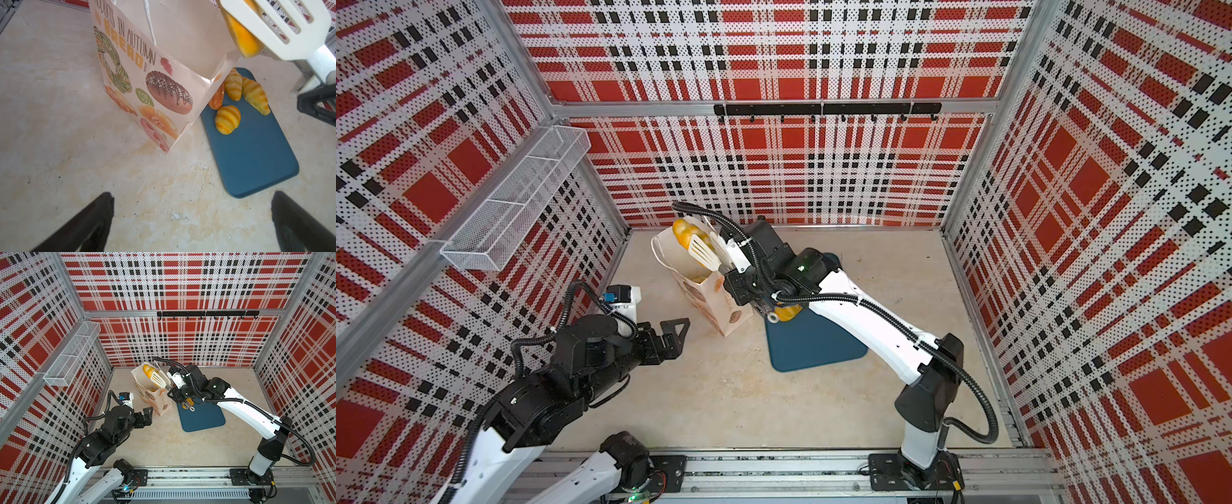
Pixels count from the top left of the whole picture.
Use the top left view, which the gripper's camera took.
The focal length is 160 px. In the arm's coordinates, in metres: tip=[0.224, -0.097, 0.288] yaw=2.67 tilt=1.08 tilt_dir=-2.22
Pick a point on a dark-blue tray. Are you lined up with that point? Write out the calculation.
Dark-blue tray: at (258, 157)
Spot straight below the gripper: (146, 218)
Offset right in the picture ≈ 0.292 m
Offset up in the picture ≈ 0.138 m
Picture right, in the arm's axes = (cos(yaw), sin(yaw)) = (cos(2.67), sin(2.67)) = (-0.891, 0.454)
Picture up, in the arm's axes = (-sin(yaw), cos(yaw)) = (-0.454, -0.891)
Move = offset right × picture right + offset up × picture up = 0.292 × (-0.891, 0.454) + 0.138 × (-0.454, -0.891) = (-0.323, 0.010) m
Target = tip + move = (0.224, -0.097) + (-0.323, 0.010) = (-0.099, -0.087) m
Distance to move = √((-0.323)² + 0.010²) = 0.323 m
Lined up (within 0.02 m)? 0.323 ≥ 0.02, so no
